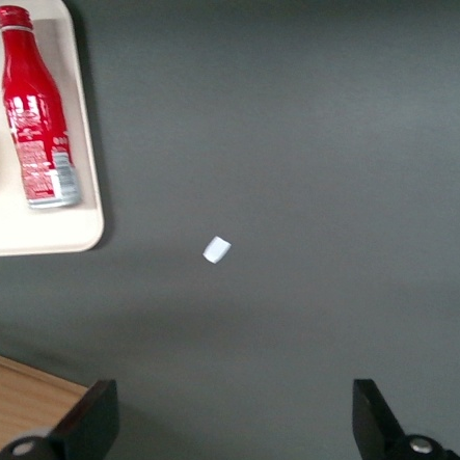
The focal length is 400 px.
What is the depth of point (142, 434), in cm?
51.4
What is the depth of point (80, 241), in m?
0.451
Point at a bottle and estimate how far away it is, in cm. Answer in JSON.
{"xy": [30, 93], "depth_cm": 37.4}
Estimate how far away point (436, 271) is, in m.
0.453
